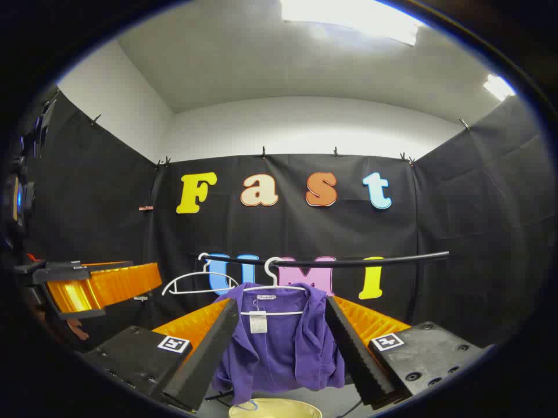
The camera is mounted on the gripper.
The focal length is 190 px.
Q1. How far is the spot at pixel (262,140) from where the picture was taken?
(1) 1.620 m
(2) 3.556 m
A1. 1

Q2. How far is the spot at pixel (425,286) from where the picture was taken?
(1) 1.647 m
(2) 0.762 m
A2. 2

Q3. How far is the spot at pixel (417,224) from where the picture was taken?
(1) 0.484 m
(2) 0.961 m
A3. 2

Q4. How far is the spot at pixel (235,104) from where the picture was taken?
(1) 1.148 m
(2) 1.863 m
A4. 2

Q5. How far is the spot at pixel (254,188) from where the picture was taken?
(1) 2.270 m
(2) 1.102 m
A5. 2

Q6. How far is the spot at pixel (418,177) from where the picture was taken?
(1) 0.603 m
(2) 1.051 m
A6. 2

